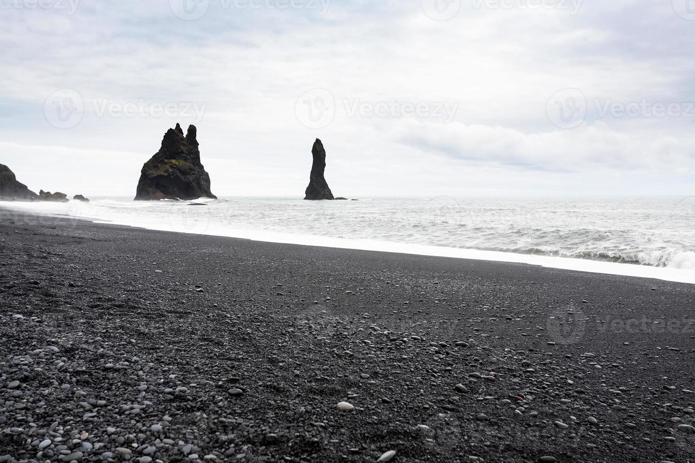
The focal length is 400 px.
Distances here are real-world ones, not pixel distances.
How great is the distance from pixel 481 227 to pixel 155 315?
58.2 feet

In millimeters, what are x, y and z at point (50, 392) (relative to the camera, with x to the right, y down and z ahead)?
(-2088, 1133, 2812)

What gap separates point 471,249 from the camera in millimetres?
14500

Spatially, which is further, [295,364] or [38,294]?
[38,294]

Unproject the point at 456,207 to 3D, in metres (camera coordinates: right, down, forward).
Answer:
(14.33, -3.19, 52.31)

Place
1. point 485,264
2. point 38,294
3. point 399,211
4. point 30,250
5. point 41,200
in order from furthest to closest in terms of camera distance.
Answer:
point 41,200
point 399,211
point 485,264
point 30,250
point 38,294

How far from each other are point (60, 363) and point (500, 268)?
8.87 meters

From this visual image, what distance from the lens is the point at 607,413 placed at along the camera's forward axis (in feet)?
9.68

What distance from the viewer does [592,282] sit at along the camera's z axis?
26.9 ft

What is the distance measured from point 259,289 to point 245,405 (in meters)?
3.72

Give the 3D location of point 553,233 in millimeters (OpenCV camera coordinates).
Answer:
(8685, 90, 16859)

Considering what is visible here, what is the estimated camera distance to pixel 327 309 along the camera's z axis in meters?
5.43

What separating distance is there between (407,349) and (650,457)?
203 centimetres

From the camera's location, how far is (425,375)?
11.3ft

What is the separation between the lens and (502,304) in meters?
6.09

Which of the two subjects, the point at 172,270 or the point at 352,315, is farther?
the point at 172,270

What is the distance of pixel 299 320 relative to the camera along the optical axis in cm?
488

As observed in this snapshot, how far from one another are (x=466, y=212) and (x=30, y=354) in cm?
3655

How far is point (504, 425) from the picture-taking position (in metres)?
2.73

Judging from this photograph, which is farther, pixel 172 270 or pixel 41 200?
pixel 41 200

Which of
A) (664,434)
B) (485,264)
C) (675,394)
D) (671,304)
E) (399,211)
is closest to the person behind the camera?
(664,434)

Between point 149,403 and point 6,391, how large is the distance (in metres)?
1.00

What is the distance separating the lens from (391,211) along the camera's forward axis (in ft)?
136
